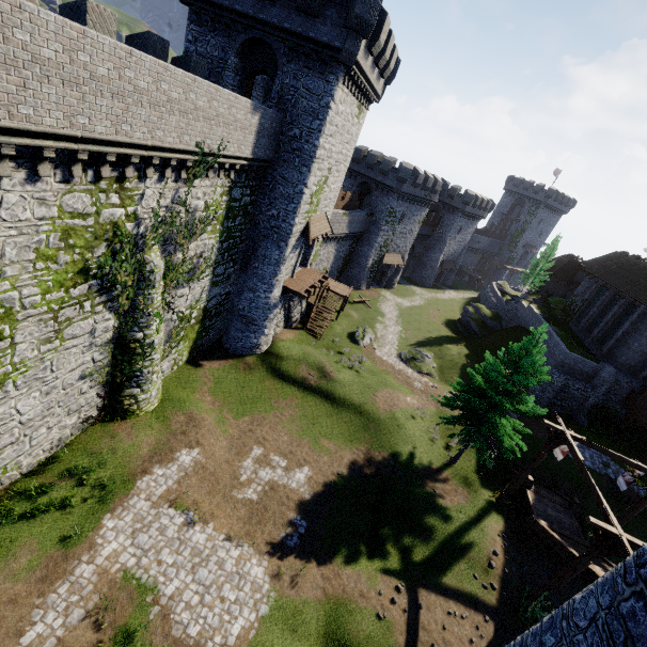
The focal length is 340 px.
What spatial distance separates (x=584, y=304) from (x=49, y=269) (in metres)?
48.0

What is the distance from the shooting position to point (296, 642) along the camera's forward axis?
1288cm

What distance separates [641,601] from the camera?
4901 millimetres

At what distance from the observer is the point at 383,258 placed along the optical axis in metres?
48.5

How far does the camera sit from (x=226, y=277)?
23.7m

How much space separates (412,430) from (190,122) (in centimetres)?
2295

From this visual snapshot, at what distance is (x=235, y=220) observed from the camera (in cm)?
2124

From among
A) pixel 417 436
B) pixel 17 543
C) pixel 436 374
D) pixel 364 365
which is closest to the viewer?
pixel 17 543

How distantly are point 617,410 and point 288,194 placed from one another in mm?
34653

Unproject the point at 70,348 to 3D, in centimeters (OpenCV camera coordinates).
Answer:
(-989, 98, 1351)

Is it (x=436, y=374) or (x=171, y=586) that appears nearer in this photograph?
(x=171, y=586)

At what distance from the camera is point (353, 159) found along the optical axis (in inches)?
1797

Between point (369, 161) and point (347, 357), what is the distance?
2751 centimetres

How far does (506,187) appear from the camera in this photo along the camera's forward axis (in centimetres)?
7731

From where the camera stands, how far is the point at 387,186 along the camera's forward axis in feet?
142

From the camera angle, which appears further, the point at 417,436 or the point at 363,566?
the point at 417,436

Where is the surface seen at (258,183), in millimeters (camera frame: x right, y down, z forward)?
(-4146, -9056, 21943)

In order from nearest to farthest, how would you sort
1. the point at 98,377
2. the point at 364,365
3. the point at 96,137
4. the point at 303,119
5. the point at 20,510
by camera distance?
1. the point at 96,137
2. the point at 20,510
3. the point at 98,377
4. the point at 303,119
5. the point at 364,365

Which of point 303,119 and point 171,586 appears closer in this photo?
point 171,586

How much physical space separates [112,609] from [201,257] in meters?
15.5

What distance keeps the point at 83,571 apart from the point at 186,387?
426 inches

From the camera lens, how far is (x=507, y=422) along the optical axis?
765 inches

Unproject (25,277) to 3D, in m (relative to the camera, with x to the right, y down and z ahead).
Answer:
(-9.14, -1.43, 10.54)
